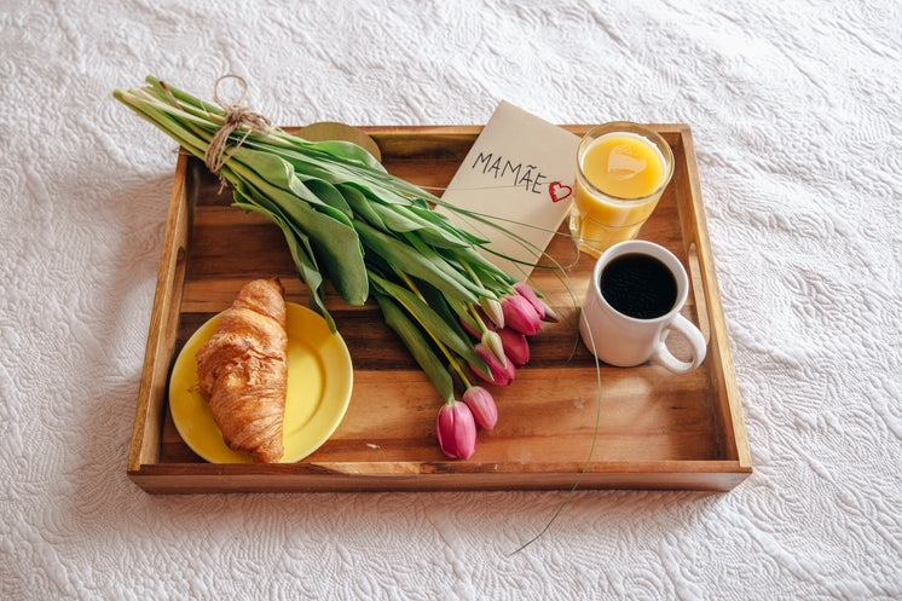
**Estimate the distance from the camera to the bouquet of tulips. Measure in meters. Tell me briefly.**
0.829 m from the camera.

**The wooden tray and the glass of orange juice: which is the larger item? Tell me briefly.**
In real life, the wooden tray.

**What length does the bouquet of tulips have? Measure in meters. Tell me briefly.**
Roughly 0.368 m at its longest.

